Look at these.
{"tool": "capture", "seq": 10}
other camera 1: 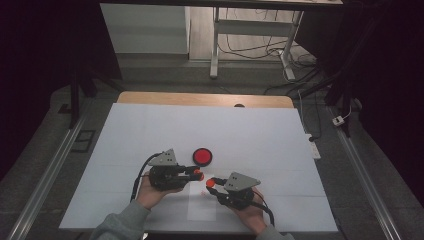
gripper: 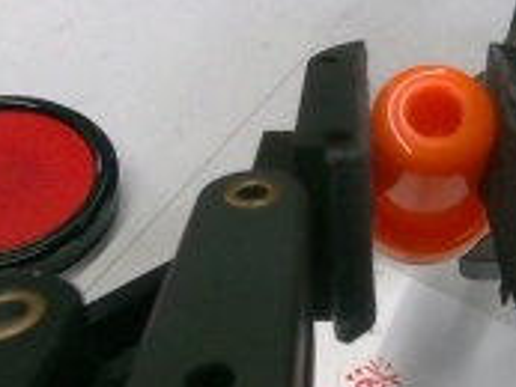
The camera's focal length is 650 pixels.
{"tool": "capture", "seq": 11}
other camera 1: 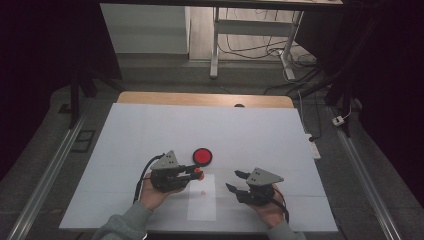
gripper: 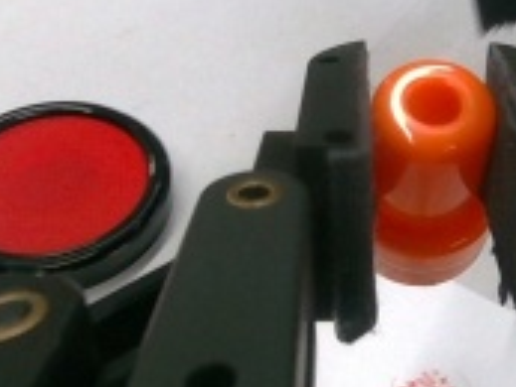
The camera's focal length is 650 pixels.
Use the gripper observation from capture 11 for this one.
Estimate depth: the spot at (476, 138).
The distance from the camera to the spot at (476, 138) comes out to 95 millimetres.
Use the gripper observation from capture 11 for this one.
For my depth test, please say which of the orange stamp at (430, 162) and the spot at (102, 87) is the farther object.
Comparing the orange stamp at (430, 162) with the spot at (102, 87), the object at greater depth is the spot at (102, 87).
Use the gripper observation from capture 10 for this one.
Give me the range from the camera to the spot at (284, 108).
The spot at (284, 108) appears at a camera distance of 256 millimetres.
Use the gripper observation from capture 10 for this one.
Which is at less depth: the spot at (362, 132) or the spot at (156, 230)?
Of the spot at (362, 132) and the spot at (156, 230), nearest the camera position is the spot at (362, 132).
